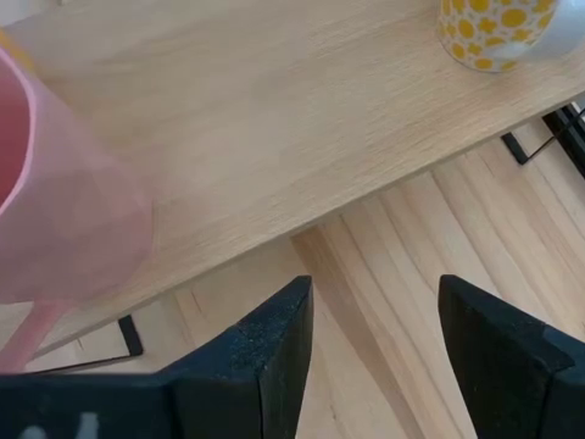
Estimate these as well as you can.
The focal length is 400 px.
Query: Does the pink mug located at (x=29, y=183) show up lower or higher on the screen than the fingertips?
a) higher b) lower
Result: a)
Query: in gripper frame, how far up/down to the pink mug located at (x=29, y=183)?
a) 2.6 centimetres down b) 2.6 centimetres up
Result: b)
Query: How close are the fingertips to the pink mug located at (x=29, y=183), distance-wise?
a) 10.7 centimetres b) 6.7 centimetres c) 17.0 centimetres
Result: a)
